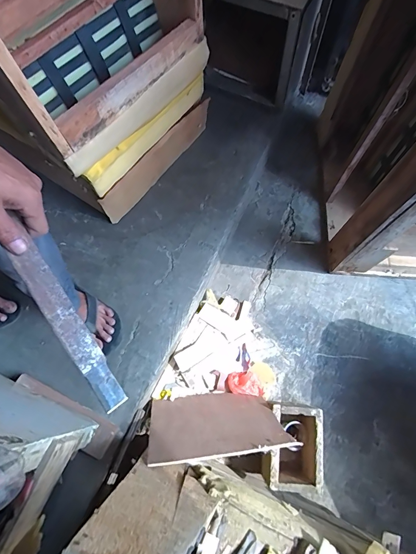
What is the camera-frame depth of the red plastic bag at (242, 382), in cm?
100.4
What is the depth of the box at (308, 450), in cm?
94.3
